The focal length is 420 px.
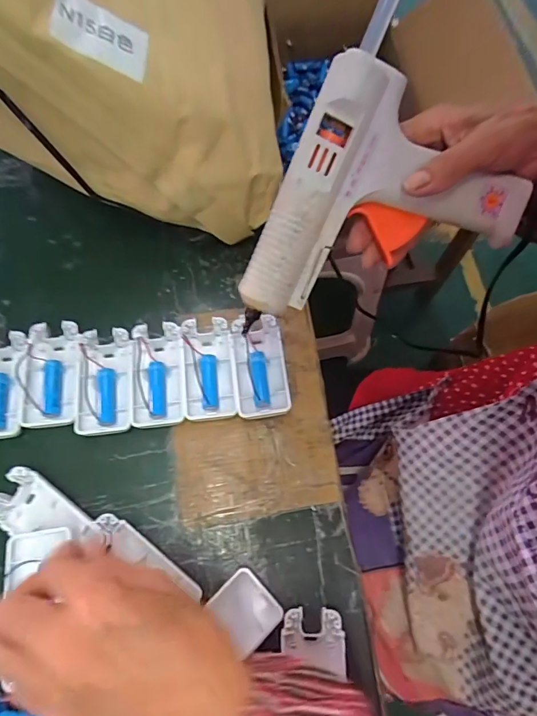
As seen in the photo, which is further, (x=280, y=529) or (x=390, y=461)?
(x=390, y=461)

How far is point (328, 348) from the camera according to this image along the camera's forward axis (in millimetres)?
1007

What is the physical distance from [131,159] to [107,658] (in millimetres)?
330

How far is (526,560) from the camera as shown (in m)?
0.266

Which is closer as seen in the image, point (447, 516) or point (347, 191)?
point (347, 191)

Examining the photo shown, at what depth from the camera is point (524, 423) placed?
0.987ft

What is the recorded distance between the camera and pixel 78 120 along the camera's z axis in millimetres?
310

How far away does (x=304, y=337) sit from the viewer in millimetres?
407

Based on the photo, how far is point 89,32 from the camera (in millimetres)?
285

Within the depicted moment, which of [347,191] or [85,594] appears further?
[347,191]

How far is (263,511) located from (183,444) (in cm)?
8.7

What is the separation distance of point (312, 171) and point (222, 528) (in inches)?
10.77

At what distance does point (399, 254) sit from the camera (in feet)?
1.036

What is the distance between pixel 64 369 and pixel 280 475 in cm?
21.1

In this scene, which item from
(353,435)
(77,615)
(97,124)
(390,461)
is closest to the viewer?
(77,615)

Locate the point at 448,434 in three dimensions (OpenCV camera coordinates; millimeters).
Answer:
(141, 60, 333)

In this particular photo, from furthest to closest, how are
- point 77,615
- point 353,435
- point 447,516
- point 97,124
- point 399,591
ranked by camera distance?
point 353,435, point 399,591, point 447,516, point 97,124, point 77,615

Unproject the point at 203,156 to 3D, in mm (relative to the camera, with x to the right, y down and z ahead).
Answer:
(-53, -162, 340)

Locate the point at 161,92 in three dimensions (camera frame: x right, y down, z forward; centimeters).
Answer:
(-7.5, -18.8, 29.9)

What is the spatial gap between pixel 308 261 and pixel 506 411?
0.177m

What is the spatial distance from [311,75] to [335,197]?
578mm

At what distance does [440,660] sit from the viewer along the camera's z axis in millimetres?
364

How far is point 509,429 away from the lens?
310mm
